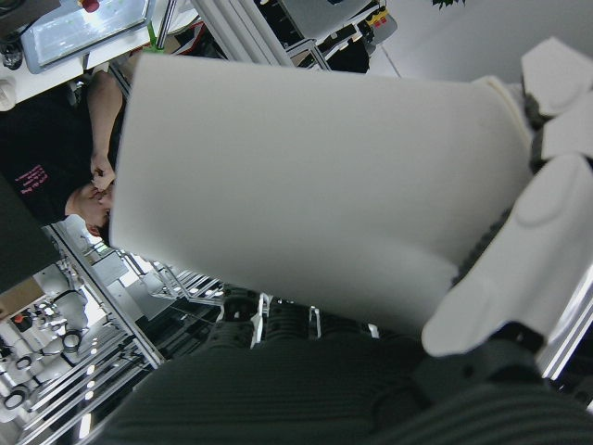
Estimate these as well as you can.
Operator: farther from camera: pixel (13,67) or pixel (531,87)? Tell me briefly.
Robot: pixel (13,67)
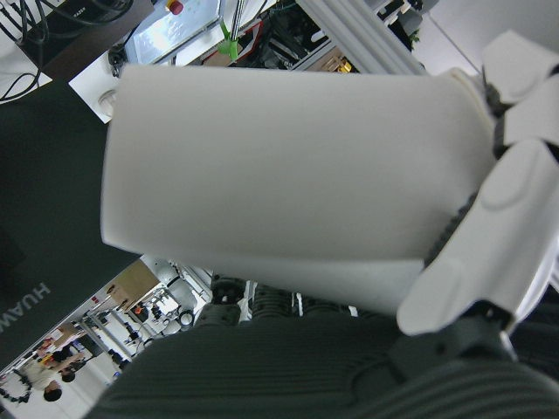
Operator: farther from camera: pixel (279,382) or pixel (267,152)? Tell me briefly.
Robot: pixel (267,152)
